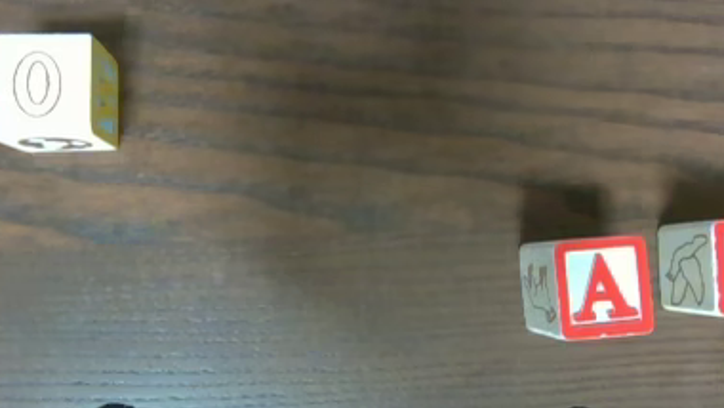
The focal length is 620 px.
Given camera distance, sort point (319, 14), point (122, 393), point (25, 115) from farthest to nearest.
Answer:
point (319, 14)
point (122, 393)
point (25, 115)

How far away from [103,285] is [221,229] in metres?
0.043

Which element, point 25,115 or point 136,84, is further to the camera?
point 136,84

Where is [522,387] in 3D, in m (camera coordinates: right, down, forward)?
(0.055, 0.063, 0.212)

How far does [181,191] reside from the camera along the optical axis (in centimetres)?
20.6

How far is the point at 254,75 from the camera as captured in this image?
21.3cm

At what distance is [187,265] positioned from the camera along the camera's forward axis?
0.669 ft

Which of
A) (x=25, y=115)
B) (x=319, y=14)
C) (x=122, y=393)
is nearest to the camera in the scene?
(x=25, y=115)

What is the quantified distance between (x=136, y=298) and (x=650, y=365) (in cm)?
17.9

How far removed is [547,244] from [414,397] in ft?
0.221

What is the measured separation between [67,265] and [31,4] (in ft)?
0.293

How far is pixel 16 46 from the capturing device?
0.175 metres

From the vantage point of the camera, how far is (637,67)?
229 mm

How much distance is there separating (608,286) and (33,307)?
0.182 metres

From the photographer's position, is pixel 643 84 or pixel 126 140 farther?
pixel 643 84

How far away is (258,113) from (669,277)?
152 millimetres

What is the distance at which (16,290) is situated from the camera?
0.646 feet

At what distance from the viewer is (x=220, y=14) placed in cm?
21.4

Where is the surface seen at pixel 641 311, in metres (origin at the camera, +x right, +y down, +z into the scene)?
(0.084, 0.033, 0.188)

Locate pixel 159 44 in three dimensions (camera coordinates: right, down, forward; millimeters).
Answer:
(-69, -54, 210)

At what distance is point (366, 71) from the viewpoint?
0.217 m

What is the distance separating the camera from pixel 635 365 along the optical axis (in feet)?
0.714

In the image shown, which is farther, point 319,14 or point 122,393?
point 319,14
